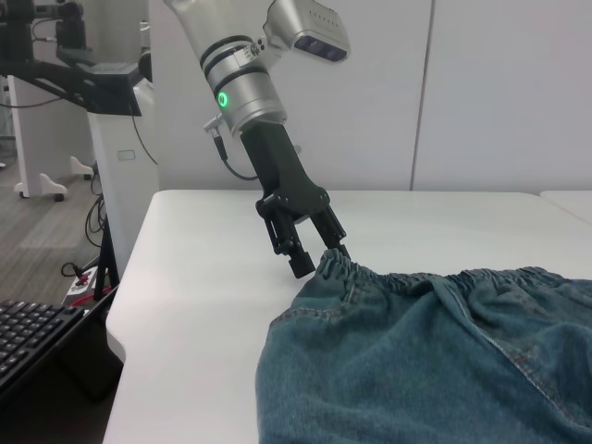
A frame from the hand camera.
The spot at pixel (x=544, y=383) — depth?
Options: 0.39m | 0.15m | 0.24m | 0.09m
0.39m
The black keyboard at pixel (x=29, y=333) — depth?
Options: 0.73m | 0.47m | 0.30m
0.73m
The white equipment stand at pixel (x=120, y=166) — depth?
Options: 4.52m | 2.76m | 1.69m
1.69m
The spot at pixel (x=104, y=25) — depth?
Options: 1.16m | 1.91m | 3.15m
1.91m
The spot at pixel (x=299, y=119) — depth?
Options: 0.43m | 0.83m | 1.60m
0.83m
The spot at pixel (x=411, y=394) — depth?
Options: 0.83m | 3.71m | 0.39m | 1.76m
0.39m
